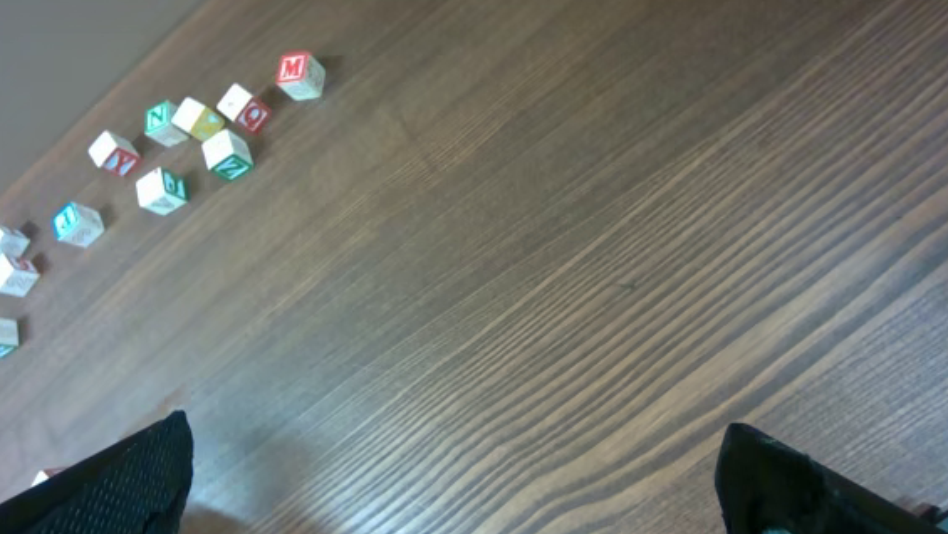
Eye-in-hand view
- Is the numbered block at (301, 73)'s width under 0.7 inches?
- no
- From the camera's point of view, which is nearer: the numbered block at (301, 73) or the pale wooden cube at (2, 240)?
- The numbered block, I think.
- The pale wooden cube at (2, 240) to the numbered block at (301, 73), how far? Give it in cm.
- Straight line: 37.5 centimetres.
